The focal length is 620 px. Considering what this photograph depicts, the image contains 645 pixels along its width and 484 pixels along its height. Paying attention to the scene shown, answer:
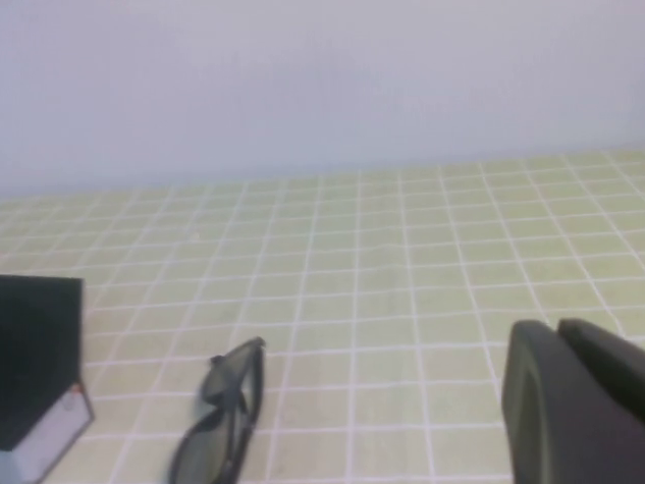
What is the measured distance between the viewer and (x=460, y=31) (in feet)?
2.205

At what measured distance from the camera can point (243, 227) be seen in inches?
25.90

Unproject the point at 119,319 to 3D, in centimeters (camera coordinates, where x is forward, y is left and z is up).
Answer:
(52.9, 17.4, -6.6)

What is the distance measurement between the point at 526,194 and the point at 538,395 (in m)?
0.590

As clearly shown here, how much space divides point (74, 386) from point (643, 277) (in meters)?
0.435

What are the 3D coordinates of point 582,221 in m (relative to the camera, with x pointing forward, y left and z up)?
(0.588, -0.245, 0.019)

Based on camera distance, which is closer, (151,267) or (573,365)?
(573,365)

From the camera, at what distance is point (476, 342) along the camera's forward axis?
451 mm

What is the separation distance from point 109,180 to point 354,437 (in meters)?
0.569

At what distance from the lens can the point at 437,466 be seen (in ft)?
1.182

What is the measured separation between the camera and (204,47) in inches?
28.02

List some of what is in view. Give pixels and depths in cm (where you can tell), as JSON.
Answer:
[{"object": "glasses", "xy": [221, 416]}, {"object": "case", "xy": [38, 375], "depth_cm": 39.7}]

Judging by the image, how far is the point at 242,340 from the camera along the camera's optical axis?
1.586 feet

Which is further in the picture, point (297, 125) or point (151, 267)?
point (297, 125)

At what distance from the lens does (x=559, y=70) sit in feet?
2.250

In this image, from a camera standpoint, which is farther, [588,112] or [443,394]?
[588,112]

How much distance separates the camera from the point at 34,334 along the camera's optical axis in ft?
1.312

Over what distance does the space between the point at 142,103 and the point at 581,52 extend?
504 millimetres
